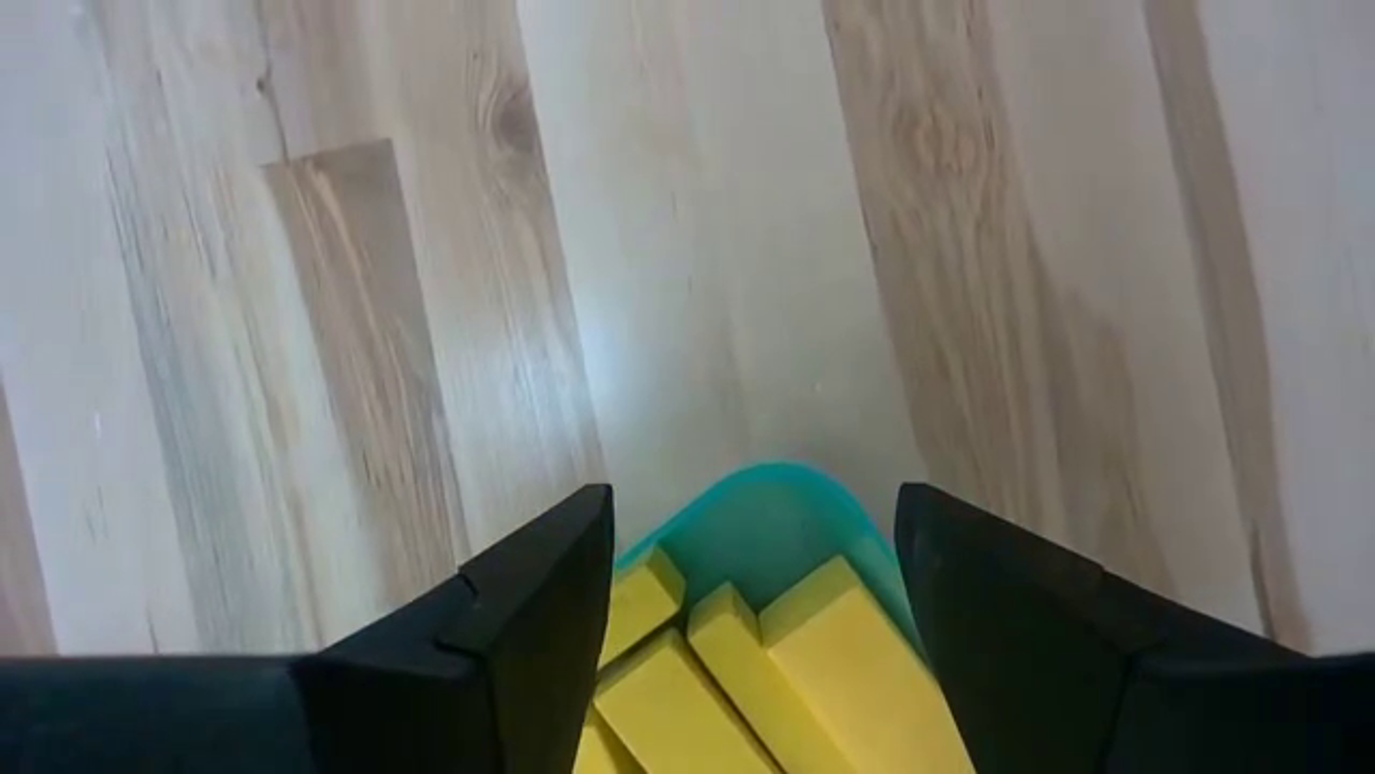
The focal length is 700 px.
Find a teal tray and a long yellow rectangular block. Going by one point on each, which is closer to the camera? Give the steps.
Teal tray: pixel (776, 519), depth ≈ 20.2 cm
Long yellow rectangular block: pixel (722, 626), depth ≈ 17.6 cm
Comparison: 17.6 < 20.2
Closer: long yellow rectangular block
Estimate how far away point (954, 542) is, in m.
0.085
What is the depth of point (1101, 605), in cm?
6.6
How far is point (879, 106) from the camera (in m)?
0.200
